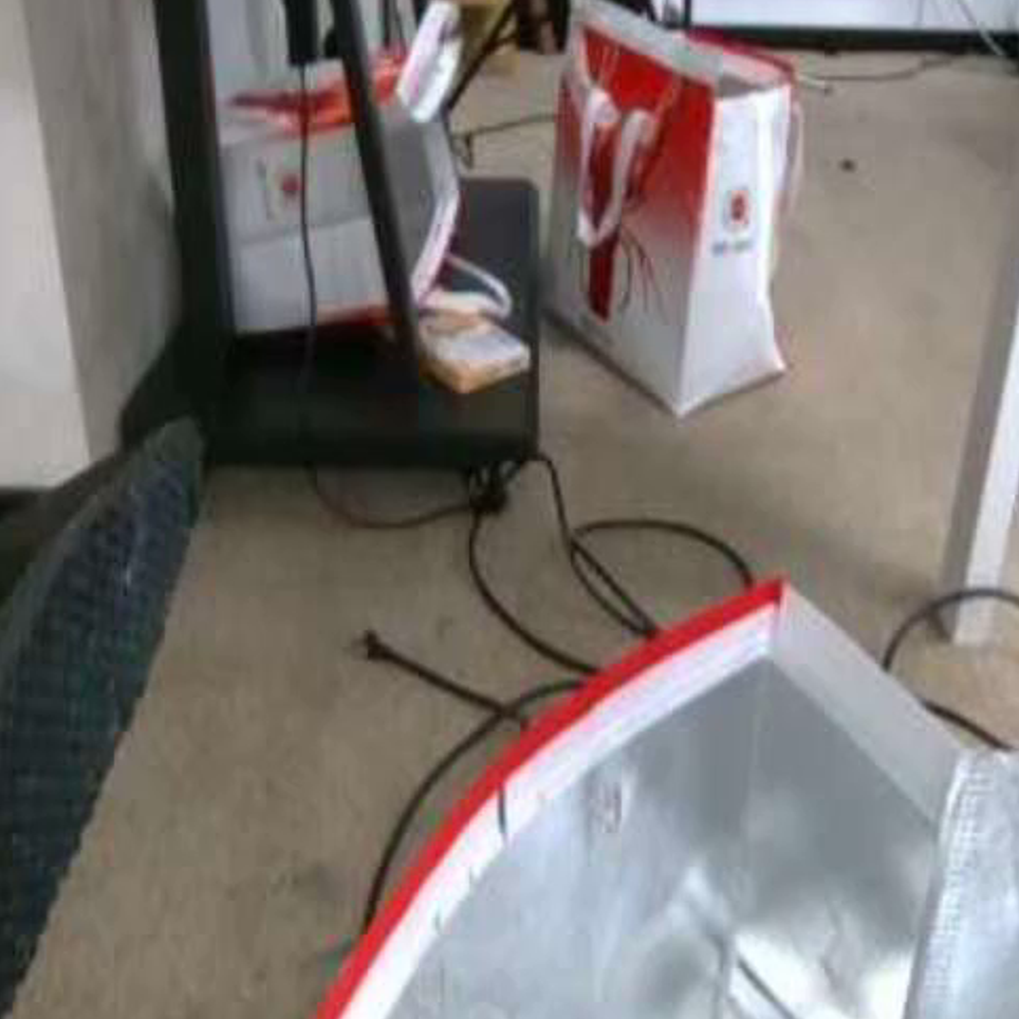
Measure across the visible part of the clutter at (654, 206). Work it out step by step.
Physical size: about 29.3 cm
Endpoints: (552, 198), (780, 217)
Apparent size = sqrt((780 - 552)^2 + (217 - 198)^2) = 229 px
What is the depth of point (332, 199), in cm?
103.4
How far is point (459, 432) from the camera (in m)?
1.008
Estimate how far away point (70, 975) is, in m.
0.632
